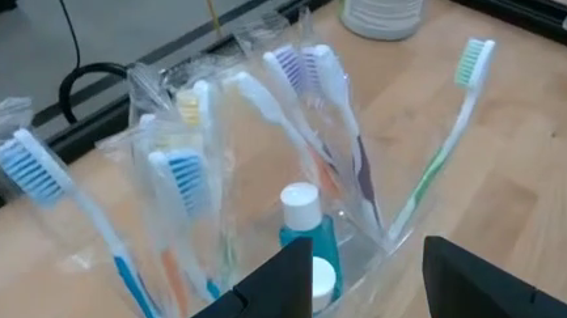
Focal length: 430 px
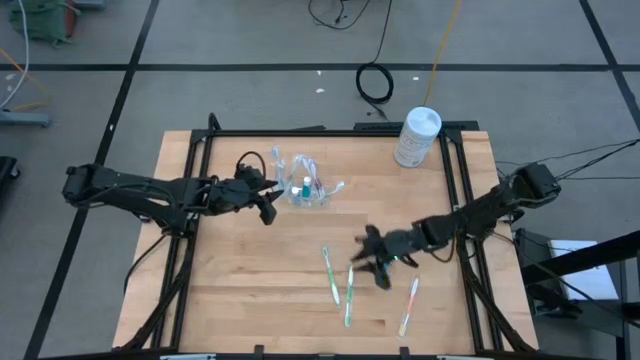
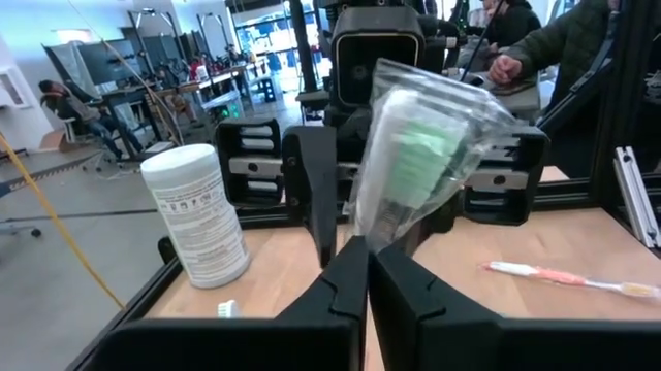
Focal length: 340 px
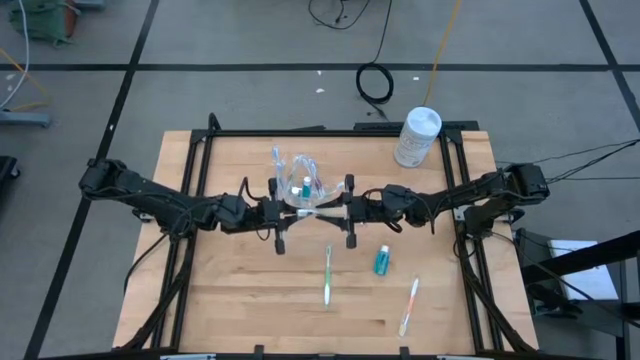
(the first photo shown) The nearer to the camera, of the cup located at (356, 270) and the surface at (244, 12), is the cup located at (356, 270).
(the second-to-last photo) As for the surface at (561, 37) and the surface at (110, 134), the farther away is the surface at (110, 134).
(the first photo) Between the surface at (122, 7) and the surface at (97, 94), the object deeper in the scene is the surface at (122, 7).
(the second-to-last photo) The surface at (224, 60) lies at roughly 489.9 centimeters from the camera.
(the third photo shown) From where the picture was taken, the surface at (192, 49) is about 469.3 centimeters away.
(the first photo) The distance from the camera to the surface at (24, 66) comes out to 186.4 centimeters.
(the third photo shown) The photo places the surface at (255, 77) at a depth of 505.1 centimeters.
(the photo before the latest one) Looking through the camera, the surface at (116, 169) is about 438.4 centimeters away.
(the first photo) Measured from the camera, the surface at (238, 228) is 34.2 centimeters away.
